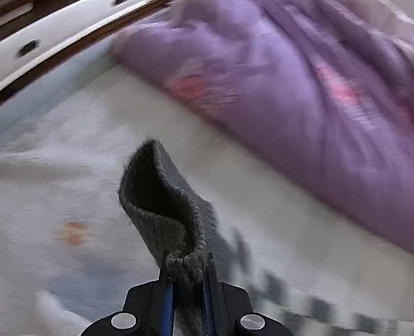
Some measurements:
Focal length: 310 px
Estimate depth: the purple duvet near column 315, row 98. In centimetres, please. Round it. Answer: 51 cm.
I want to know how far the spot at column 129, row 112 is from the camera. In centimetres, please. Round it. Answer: 50 cm.
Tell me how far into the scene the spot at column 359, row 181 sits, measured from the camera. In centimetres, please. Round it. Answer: 47 cm.
